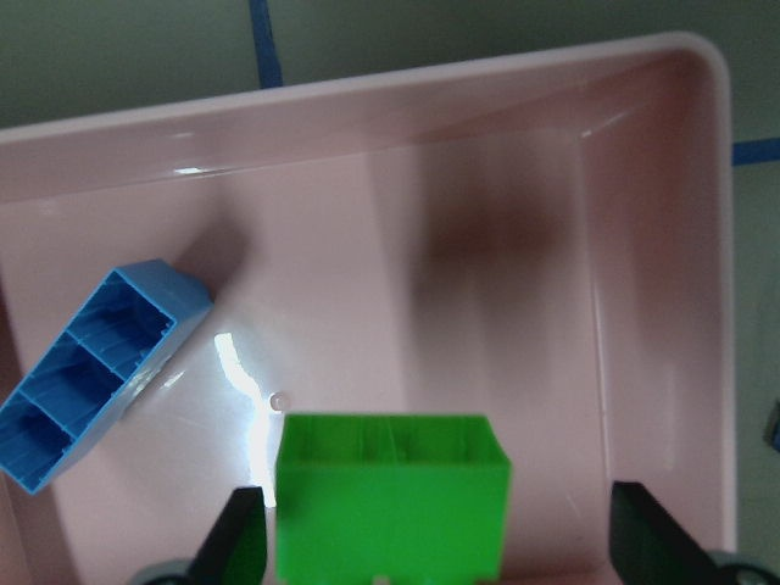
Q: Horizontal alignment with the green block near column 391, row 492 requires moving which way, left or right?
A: Pretty sure it's left.
